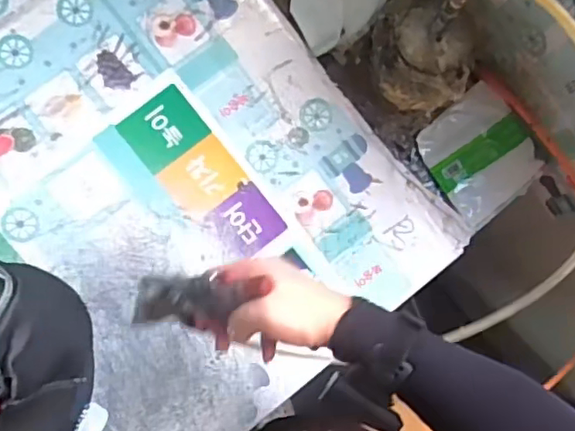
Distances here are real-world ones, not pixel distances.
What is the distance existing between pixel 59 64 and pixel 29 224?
18.9cm

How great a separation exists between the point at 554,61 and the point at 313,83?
27.6 centimetres

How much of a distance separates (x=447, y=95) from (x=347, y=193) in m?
0.163

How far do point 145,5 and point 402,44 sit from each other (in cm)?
31.2

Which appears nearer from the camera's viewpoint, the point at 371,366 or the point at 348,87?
the point at 371,366

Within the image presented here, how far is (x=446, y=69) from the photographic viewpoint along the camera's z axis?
0.632m

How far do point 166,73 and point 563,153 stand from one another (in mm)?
482

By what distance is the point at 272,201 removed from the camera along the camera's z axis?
0.716m

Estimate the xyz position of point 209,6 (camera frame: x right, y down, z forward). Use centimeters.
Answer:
(-8.9, -24.3, 74.4)

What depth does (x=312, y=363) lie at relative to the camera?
0.691 metres

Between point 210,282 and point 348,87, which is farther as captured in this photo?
point 348,87

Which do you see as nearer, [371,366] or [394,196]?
[371,366]

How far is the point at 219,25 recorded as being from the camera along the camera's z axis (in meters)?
0.740

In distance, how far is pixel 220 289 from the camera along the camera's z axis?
464 mm

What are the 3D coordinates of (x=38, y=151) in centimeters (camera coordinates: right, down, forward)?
(-28.2, -6.9, 70.6)

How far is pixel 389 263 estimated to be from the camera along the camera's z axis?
71.0cm

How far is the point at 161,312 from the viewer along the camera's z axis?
51.8 centimetres

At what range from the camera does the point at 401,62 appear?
25.04 inches

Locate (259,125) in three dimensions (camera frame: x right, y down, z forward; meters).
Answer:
(-0.031, -0.104, 0.728)

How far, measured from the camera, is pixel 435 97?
659mm

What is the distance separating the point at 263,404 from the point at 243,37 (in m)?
0.440
